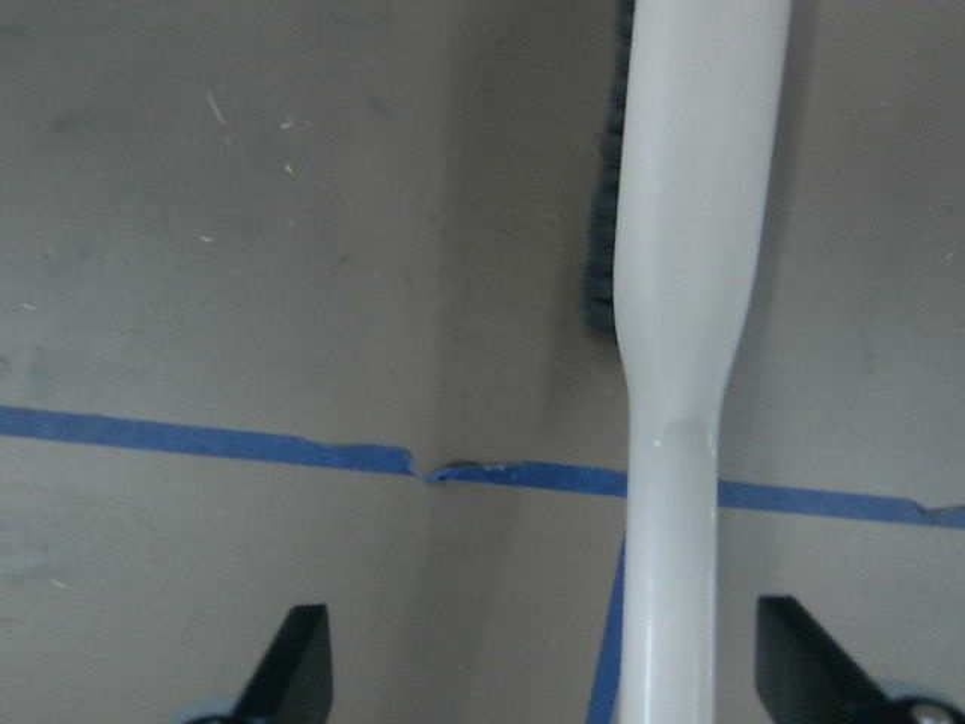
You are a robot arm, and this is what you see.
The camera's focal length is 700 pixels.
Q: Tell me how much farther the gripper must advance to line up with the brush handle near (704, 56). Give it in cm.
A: ~2.8 centimeters
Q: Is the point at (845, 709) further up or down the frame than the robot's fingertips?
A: down
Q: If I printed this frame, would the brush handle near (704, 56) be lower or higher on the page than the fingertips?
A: higher
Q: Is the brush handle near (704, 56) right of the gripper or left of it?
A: right
